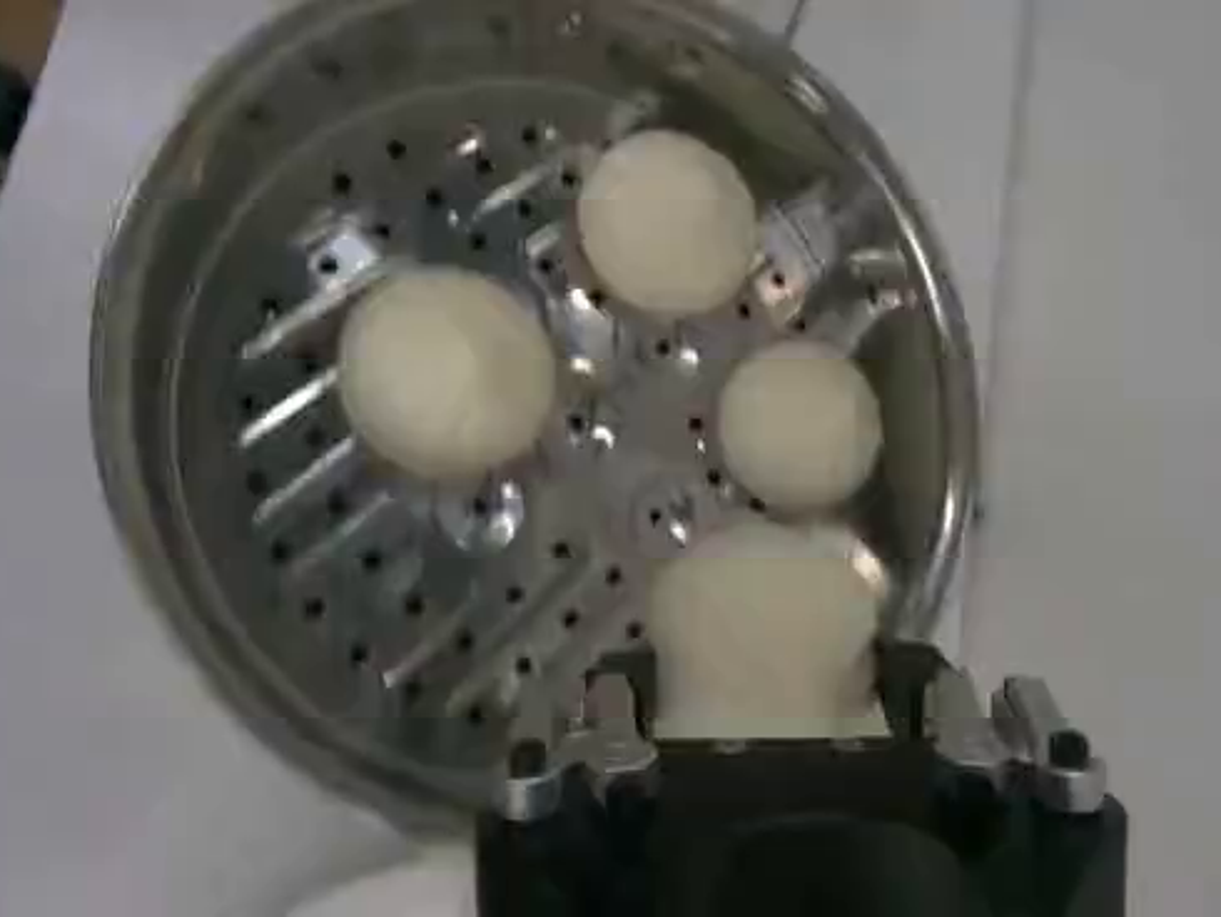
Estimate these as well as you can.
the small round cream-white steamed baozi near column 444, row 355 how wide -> 2.8 inches
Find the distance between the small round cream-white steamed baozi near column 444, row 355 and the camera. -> 10.5 inches
